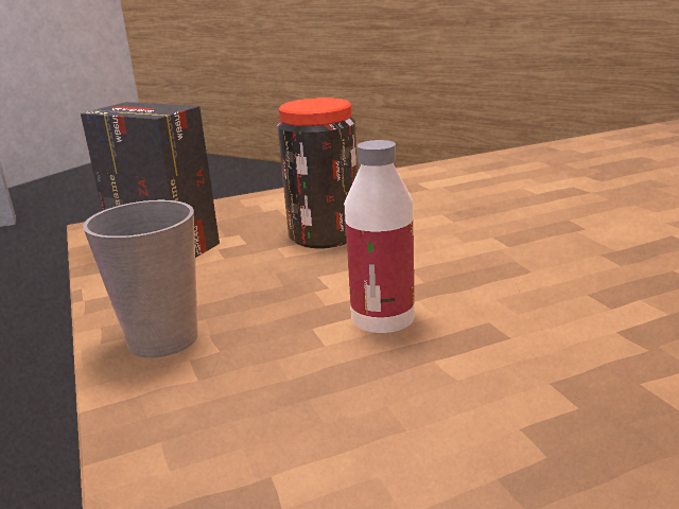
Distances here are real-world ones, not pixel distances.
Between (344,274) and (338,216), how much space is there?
0.077 m

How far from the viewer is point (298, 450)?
417mm

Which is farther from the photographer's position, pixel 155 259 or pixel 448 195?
pixel 448 195

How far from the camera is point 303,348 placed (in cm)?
53.0

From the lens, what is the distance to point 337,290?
24.53 inches

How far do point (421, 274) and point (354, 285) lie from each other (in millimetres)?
125

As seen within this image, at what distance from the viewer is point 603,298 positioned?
1.885 feet

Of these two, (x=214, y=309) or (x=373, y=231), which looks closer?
(x=373, y=231)

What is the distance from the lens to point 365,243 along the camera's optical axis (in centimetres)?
51.5

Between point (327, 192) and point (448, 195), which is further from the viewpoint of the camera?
point (448, 195)

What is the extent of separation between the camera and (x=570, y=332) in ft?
1.725

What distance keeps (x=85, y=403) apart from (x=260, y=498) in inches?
6.87

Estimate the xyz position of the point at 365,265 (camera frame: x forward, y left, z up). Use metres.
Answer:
(0.523, -0.021, -0.009)

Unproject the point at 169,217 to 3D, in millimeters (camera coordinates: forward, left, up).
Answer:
(551, 144, 31)

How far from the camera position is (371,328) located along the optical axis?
54.5 cm

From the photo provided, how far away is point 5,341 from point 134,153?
6.059ft

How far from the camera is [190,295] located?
0.529 metres
